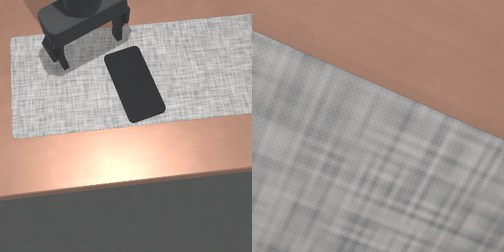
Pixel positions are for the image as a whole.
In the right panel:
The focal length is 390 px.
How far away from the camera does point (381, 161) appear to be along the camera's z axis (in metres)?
0.11

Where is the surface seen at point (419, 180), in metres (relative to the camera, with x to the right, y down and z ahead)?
(0.012, 0.016, 0.114)

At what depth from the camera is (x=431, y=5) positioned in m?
0.10

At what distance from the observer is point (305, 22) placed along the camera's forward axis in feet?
0.32

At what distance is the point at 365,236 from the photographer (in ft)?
0.39

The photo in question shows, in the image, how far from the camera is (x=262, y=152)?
106 millimetres

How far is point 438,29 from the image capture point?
0.10 m

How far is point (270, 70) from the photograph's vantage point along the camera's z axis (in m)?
0.10

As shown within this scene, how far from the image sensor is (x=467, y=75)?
0.353 ft

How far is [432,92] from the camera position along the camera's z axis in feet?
0.35
